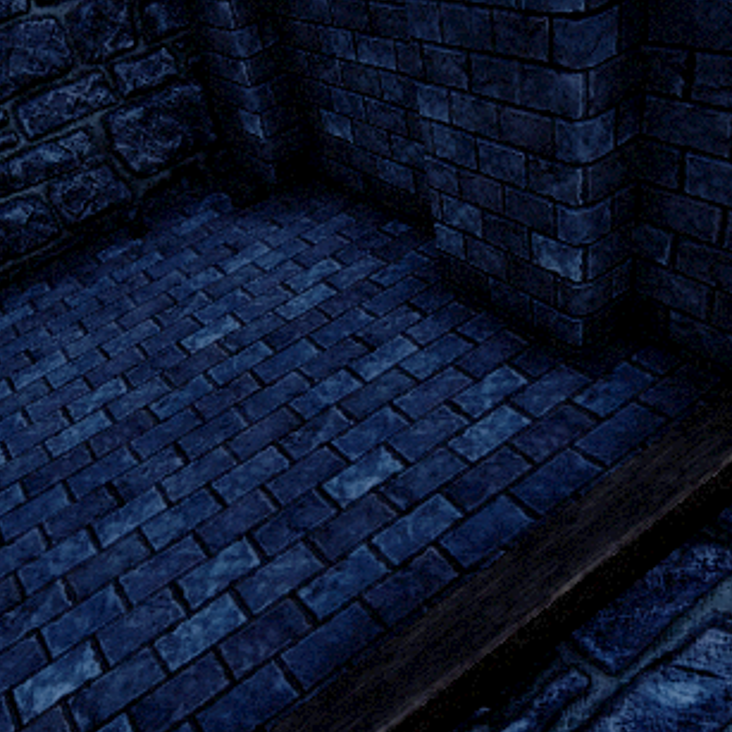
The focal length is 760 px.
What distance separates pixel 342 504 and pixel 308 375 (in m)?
0.89

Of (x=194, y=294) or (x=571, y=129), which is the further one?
(x=194, y=294)

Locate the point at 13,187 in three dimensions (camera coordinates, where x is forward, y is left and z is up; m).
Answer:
(4.97, 2.46, 1.24)

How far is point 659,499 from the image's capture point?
3.04 metres

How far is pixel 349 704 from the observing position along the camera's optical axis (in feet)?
8.50

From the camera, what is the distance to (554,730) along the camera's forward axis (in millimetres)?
2812

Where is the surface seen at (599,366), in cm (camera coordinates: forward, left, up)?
(371, -104, 0)

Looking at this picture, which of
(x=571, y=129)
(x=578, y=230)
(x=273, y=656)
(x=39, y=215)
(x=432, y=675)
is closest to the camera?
(x=432, y=675)

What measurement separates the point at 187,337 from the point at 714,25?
295cm

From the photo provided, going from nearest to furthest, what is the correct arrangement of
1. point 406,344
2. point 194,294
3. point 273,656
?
point 273,656
point 406,344
point 194,294

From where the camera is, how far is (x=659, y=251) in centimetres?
342

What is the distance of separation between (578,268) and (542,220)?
0.83ft

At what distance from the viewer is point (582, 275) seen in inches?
136

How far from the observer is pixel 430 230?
4737 millimetres

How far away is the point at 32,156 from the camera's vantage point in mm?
4962

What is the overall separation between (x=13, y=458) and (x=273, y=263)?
1.99 meters

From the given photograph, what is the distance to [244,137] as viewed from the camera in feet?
18.0

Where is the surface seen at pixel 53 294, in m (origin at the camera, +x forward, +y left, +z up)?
(5.06, 2.20, 0.50)

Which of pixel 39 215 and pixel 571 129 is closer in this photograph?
pixel 571 129

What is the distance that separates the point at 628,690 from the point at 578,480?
78cm

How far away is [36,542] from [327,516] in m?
1.38

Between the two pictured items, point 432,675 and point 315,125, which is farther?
point 315,125

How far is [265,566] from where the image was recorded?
3122 millimetres
